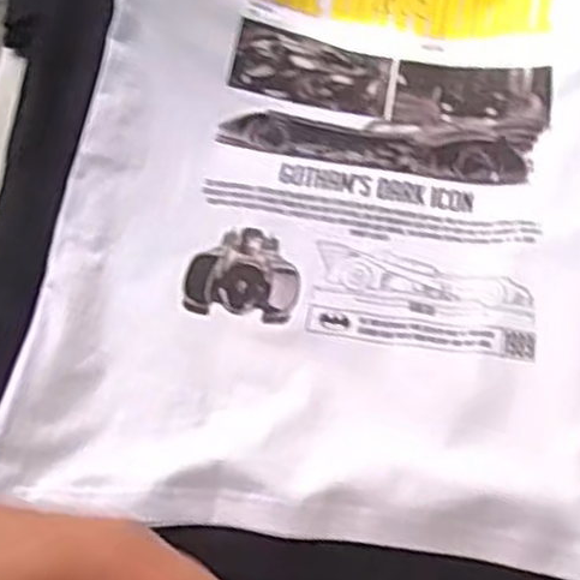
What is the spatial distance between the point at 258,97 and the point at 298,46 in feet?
0.22

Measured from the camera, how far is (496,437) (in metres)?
0.62

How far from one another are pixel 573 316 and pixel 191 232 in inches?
12.56

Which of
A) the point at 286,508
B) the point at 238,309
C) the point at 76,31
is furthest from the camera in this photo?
the point at 76,31

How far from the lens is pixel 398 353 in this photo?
66.8 centimetres

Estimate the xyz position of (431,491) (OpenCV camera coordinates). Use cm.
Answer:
(10.1, 14.3, 60.6)

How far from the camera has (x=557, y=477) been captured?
1.987 feet

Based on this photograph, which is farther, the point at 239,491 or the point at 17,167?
the point at 17,167

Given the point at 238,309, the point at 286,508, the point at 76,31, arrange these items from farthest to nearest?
the point at 76,31 > the point at 238,309 > the point at 286,508

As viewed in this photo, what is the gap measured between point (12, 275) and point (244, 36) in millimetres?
294

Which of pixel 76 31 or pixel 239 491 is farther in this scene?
pixel 76 31

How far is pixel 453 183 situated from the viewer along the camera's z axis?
74.3 cm

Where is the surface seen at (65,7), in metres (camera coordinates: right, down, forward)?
(-0.194, -0.246, 0.770)

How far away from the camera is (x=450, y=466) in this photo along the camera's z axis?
61.6 cm

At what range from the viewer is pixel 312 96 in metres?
0.79

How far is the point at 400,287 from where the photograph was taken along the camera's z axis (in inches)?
27.49

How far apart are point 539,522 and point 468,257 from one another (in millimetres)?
224

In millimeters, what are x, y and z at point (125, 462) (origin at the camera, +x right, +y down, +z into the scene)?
(-115, 123, 632)

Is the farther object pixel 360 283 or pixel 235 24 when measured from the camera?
pixel 235 24

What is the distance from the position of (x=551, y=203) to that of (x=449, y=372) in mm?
177

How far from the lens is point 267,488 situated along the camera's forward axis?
616 millimetres

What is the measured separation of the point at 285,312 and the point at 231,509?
0.16 meters

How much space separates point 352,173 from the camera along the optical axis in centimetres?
74.8
